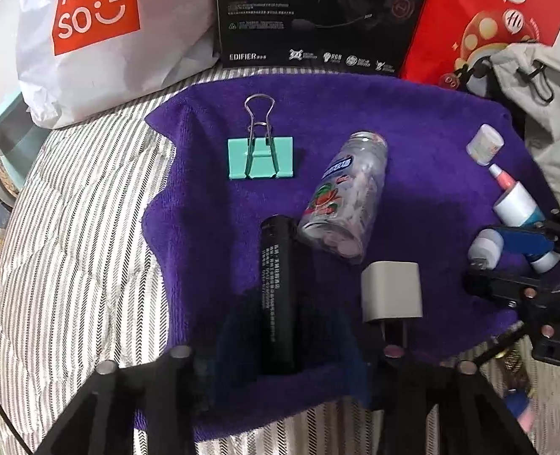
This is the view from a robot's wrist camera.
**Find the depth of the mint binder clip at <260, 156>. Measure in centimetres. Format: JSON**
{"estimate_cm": 16.0}

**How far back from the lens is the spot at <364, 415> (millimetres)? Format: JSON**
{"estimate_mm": 106}

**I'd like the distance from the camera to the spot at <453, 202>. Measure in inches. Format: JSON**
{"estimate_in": 6.6}

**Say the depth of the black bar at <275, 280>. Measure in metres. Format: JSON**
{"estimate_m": 0.121}

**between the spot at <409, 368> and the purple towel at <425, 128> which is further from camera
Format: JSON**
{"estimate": "purple towel at <425, 128>"}

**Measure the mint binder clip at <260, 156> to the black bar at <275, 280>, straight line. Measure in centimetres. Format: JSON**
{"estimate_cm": 8.1}

